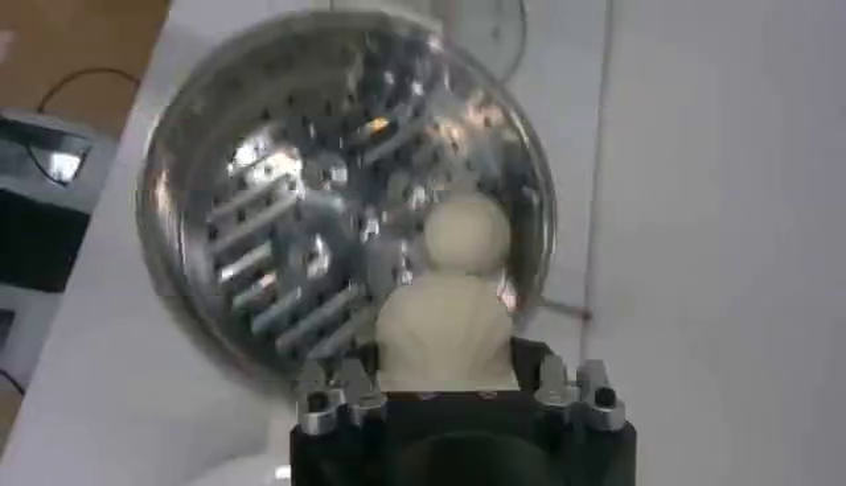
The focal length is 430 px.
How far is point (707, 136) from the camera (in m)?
0.676
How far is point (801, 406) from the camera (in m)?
0.608
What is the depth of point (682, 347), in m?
0.587
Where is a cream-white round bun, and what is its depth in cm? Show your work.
Position in the image: (468, 230)
Opposite edges: (424, 233), (509, 233)
Apparent size = 509 - 424 = 85 px
Real size ≈ 7.2 cm
Distance = focal length · real size / apparent size = 430 · 7.2 / 85 = 36.4 cm
